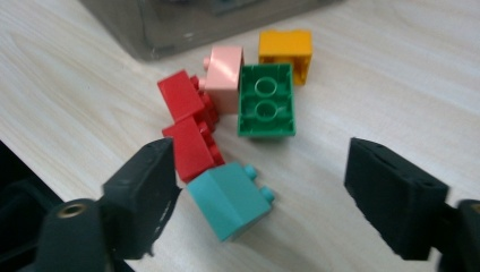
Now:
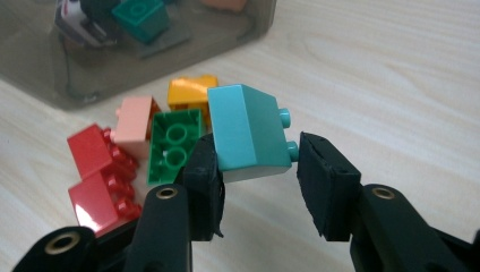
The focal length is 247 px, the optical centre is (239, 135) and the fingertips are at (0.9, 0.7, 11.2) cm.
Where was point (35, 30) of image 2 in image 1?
out of view
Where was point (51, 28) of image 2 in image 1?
out of view
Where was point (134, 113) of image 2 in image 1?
[224, 62]
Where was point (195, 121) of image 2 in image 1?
[285, 76]
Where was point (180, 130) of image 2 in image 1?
[269, 84]
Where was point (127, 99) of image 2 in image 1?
[216, 48]
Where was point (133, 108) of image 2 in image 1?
[223, 56]
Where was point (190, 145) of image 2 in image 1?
[280, 100]
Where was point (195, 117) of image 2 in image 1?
[285, 71]
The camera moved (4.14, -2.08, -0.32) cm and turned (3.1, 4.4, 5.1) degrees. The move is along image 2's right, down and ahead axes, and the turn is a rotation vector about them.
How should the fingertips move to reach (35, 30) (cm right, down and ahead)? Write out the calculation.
Match in image 1: out of view, so can't triangulate
Estimated depth ≈ 12.7 cm
Right of the camera ≈ -10.6 cm
Down from the camera ≈ -5.5 cm
Offset = (right, down, depth) - fingertips = (-10.6, -5.5, 12.7) - (0.9, 0.7, 11.2) = (-11.5, -6.2, 1.5) cm
Would the fingertips close on that exact spot? no
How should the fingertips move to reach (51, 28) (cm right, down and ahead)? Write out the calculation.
Match in image 1: out of view, so can't triangulate
Estimated depth ≈ 12.9 cm
Right of the camera = (x - centre x) × depth / focal length = (51 - 239) × 12.9 / 247 = -9.8 cm
Down from the camera = (y - centre y) × depth / focal length = (28 - 135) × 12.9 / 247 = -5.6 cm
Offset = (right, down, depth) - fingertips = (-9.8, -5.6, 12.9) - (0.9, 0.7, 11.2) = (-10.7, -6.3, 1.7) cm
Would the fingertips close on that exact spot? no
